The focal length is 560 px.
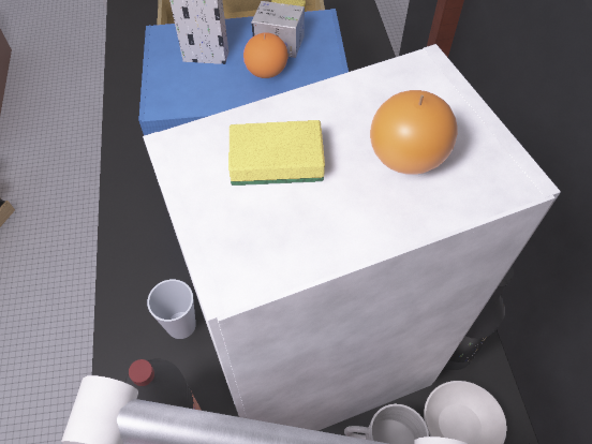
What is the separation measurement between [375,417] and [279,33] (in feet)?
2.255

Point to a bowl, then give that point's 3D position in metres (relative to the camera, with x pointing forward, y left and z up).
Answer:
(467, 417), at (0.975, -0.288, -0.332)

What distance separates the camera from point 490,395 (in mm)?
963

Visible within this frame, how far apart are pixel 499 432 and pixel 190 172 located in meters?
0.700

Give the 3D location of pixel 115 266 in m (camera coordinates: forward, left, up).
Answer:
(1.138, 0.373, -0.092)

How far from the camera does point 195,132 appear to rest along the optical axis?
585 millimetres

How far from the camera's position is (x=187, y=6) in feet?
3.185

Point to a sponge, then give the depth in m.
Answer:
[276,152], 0.535 m

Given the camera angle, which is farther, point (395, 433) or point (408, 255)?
point (395, 433)

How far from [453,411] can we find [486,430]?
0.190ft

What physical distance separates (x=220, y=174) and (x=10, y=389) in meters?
1.732

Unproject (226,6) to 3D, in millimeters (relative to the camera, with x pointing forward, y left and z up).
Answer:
(1275, 157, 484)

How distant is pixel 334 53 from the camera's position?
108.3 cm

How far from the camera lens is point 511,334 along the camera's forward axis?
1.735m

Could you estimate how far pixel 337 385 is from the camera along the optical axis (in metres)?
0.776

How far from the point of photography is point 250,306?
47.7 centimetres

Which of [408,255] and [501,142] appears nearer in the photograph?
[408,255]

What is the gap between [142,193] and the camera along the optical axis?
1240mm

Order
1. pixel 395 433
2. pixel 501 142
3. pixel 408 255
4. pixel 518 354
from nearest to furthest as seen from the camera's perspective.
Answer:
pixel 408 255 < pixel 501 142 < pixel 395 433 < pixel 518 354

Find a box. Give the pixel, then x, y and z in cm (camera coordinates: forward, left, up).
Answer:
[198, 18], at (98.9, 17.1, 35.7)
